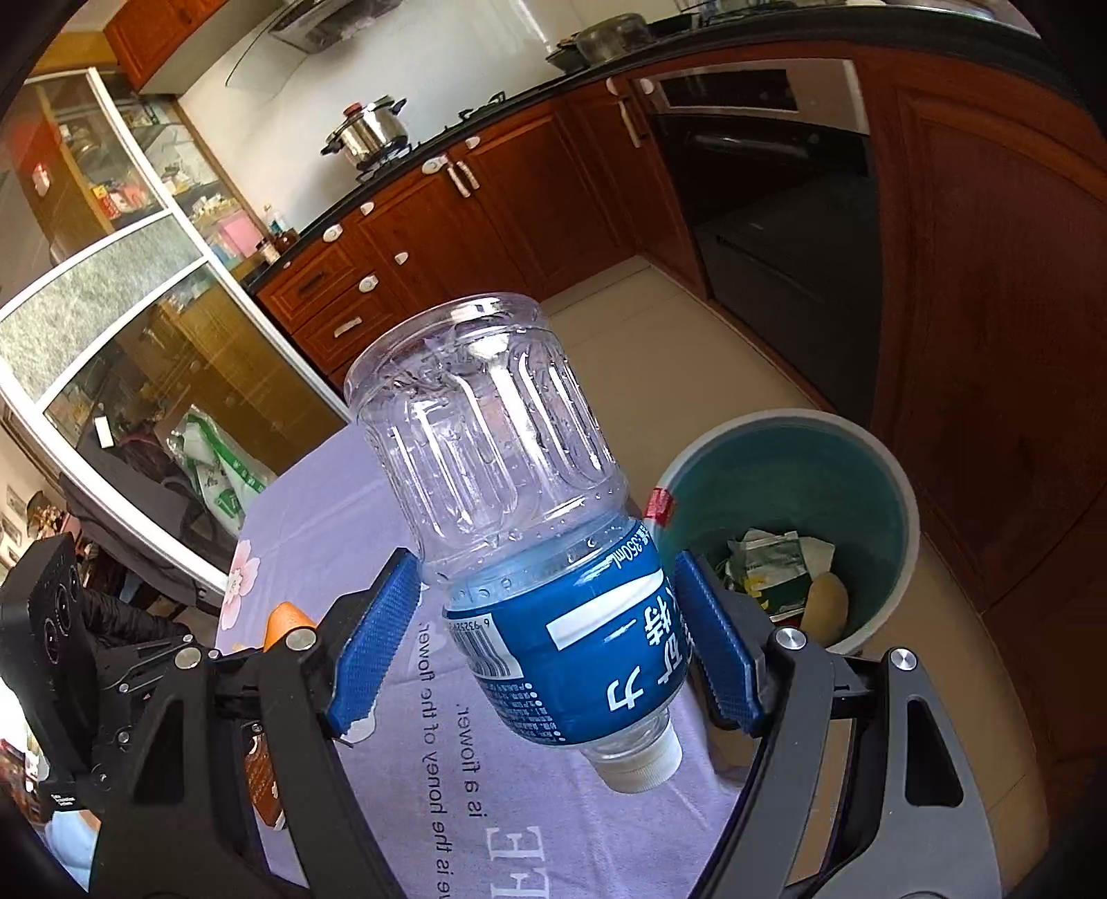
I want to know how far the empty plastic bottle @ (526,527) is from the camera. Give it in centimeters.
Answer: The empty plastic bottle @ (526,527) sits about 9.2 cm away.
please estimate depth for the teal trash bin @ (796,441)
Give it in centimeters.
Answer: The depth is 35.2 cm.
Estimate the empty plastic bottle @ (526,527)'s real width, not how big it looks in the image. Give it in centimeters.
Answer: 4.8 cm or so.
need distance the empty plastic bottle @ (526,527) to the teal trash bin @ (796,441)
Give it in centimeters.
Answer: Approximately 35.4 cm.
